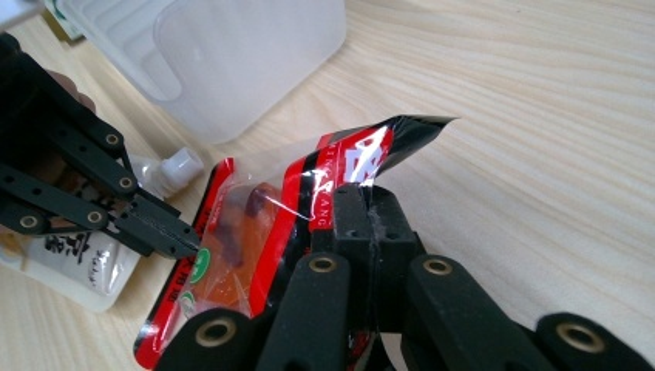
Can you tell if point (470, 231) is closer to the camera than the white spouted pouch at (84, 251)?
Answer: yep
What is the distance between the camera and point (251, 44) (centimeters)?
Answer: 18.2cm
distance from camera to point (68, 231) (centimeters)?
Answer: 14.9cm
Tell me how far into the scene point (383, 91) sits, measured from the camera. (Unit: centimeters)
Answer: 21.3cm
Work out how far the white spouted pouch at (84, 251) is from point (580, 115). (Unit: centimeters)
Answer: 27.7cm
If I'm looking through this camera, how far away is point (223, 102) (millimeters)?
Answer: 193mm
